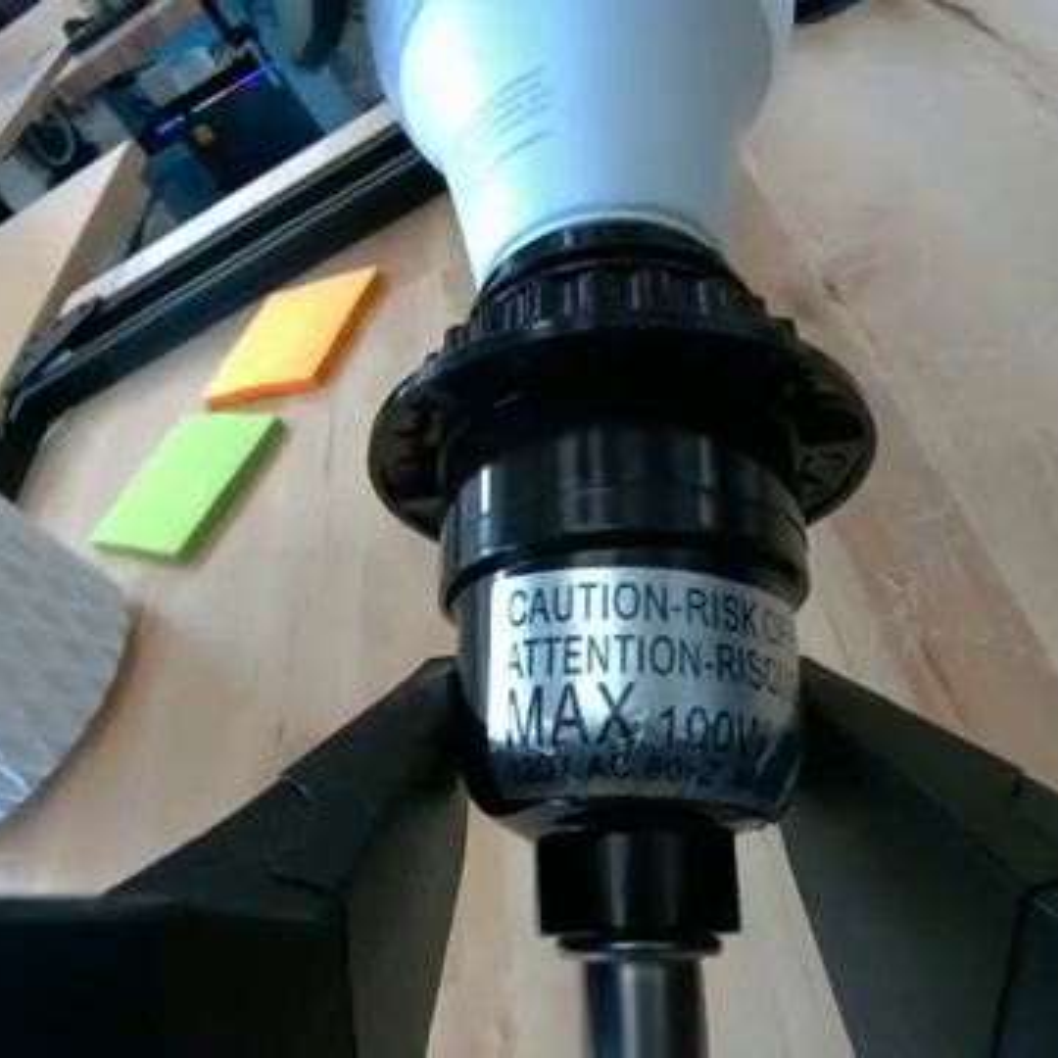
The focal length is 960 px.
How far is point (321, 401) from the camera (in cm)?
39.8
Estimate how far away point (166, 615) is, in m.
0.359
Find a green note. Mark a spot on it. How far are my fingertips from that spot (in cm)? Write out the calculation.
Where the fingertips would meet: pixel (635, 703), depth ≈ 11.0 cm
Green note: pixel (177, 495), depth ≈ 39.7 cm
Ahead = object depth - fingertip depth = 39.7 - 11.0 = 28.7 cm
Right of the fingertips ≈ -16.5 cm
Down from the fingertips ≈ -3.7 cm
Straight-line distance = sqrt(ahead^2 + right^2 + down^2) = sqrt(28.7^2 + (-16.5)^2 + (-3.7)^2) = 33.3 cm
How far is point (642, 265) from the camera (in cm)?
9.2
